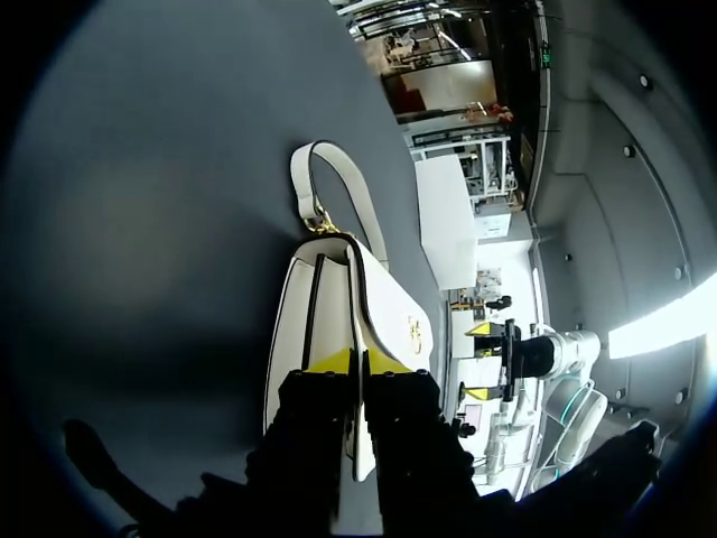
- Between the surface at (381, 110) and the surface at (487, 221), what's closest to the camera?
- The surface at (381, 110)
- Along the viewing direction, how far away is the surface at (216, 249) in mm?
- 103 millimetres
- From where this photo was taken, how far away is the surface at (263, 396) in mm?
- 114 millimetres
